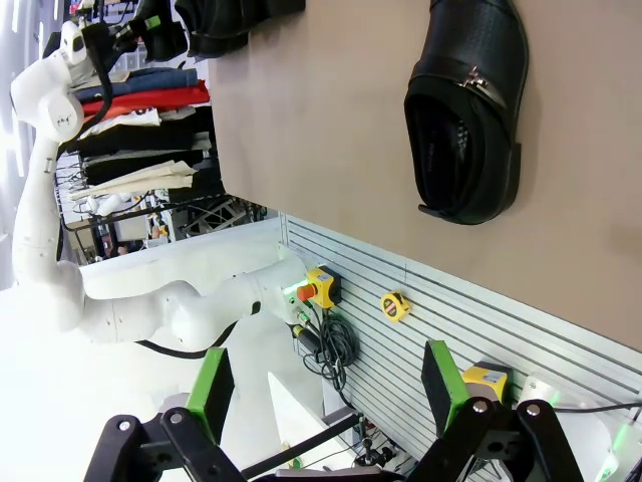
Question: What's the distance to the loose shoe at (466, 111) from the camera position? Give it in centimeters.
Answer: Approximately 25.4 centimeters.

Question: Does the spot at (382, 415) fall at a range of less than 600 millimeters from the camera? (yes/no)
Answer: No.

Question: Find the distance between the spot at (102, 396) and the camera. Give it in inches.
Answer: Approximately 53.7 inches.

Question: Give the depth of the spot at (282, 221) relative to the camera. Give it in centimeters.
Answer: Approximately 108.3 centimeters.

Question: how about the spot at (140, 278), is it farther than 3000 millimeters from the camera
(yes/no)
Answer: No.

